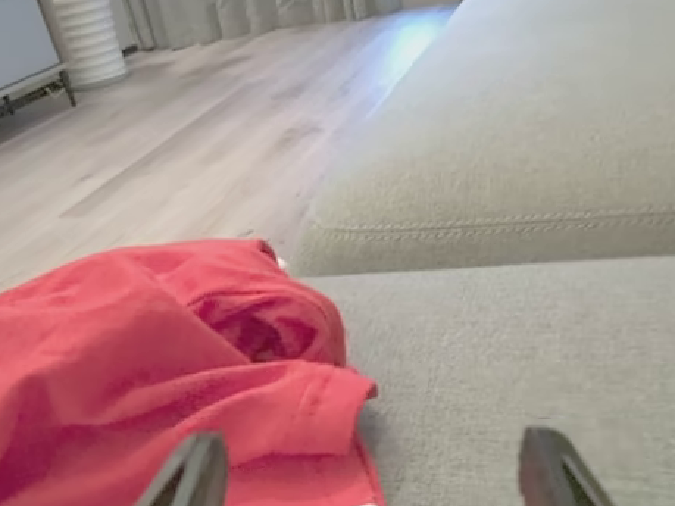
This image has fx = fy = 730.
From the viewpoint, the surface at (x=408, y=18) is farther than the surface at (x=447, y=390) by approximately 3.157 m.
